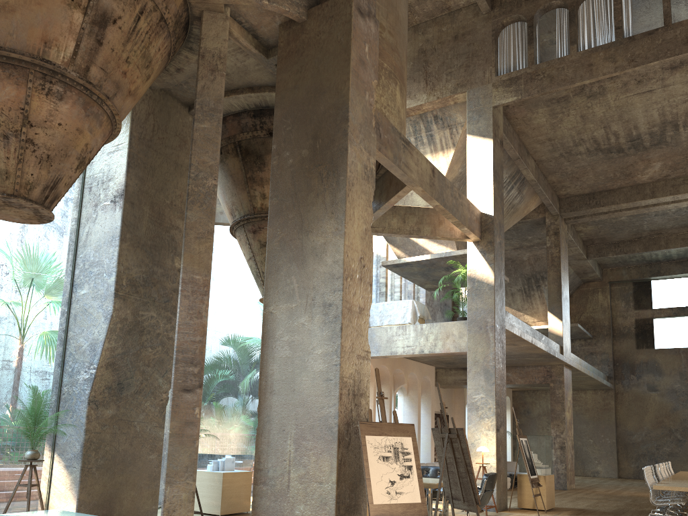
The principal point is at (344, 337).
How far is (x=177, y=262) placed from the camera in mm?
8946

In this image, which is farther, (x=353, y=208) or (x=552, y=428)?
(x=552, y=428)

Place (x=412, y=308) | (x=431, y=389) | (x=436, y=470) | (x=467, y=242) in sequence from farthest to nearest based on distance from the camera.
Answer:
(x=431, y=389) → (x=412, y=308) → (x=467, y=242) → (x=436, y=470)

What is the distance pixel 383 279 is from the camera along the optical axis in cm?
1803

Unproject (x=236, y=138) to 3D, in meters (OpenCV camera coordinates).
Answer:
(-1.70, -3.18, 9.39)

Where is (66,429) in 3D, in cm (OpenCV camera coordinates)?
(-379, 125, 806)

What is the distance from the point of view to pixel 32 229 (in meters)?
41.6

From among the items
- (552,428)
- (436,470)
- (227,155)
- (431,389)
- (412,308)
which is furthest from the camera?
(431,389)

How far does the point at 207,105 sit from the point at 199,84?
278 millimetres

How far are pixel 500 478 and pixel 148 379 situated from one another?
7324 millimetres

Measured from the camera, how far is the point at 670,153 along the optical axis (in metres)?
16.2

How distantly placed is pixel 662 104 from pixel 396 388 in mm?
10208

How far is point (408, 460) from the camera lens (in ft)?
19.7

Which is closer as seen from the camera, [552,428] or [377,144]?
[377,144]

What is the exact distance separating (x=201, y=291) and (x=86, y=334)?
2.62 metres

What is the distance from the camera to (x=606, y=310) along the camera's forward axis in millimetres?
26776

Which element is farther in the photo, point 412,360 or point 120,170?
point 412,360

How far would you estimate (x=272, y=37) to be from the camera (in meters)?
7.63

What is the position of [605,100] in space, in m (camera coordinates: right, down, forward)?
(6.12, -5.57, 13.84)

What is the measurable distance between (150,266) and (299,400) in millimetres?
3617

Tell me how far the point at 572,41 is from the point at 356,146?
853 cm

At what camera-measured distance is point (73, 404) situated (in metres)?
8.06

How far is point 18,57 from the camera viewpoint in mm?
5688
